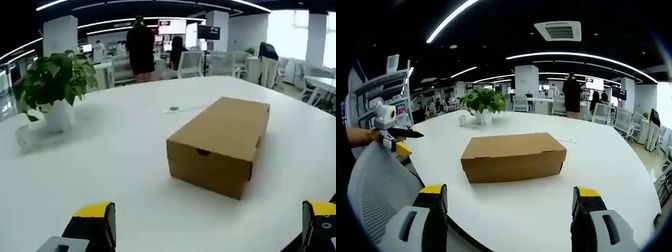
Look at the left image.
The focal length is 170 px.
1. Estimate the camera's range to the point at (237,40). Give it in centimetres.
around 592.8 cm
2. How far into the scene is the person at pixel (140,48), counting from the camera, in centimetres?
around 271.3 cm
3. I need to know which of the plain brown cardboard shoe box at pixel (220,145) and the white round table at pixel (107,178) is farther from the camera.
the white round table
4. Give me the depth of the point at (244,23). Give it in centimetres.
around 539.6 cm
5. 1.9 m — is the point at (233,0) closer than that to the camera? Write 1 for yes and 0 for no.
0
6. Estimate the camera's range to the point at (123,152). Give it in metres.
around 0.441 m
